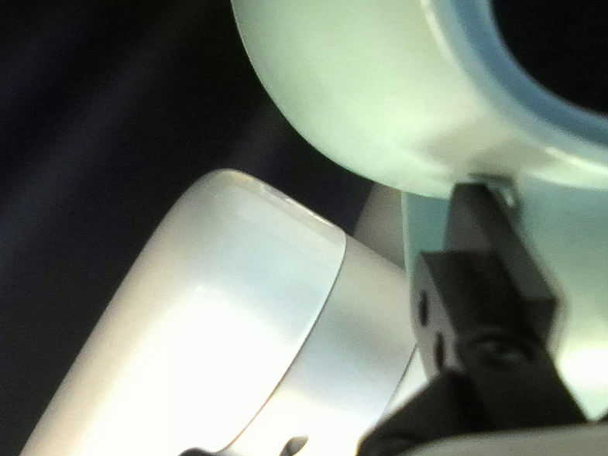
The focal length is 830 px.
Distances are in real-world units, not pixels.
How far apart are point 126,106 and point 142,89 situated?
28 mm

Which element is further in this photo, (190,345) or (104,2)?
(104,2)

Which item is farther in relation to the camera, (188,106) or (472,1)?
(188,106)

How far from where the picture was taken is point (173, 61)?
779 millimetres

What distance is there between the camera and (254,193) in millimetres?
299

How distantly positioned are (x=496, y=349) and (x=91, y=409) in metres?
0.200

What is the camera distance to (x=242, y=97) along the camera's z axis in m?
0.789

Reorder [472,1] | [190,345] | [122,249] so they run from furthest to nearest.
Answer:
[122,249], [190,345], [472,1]

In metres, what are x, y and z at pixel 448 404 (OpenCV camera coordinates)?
(0.019, 0.023, 0.110)

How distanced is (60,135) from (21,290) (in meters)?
0.151

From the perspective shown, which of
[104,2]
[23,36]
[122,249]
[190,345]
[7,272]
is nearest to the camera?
[190,345]

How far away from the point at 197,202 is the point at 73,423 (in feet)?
0.295

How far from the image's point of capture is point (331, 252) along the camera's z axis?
29.4cm

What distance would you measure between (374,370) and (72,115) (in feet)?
1.619

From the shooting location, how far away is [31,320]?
1.952 ft

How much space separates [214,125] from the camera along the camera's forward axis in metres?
0.758

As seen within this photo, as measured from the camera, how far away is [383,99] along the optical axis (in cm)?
13.2

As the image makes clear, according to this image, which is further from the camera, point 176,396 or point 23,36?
point 23,36

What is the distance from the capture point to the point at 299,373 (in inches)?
11.15

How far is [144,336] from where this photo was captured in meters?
0.279

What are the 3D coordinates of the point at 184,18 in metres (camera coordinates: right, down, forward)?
(-0.117, -0.204, 0.813)

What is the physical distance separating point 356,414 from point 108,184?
44.5 centimetres

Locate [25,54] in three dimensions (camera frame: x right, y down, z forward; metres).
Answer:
(-0.244, -0.152, 0.715)
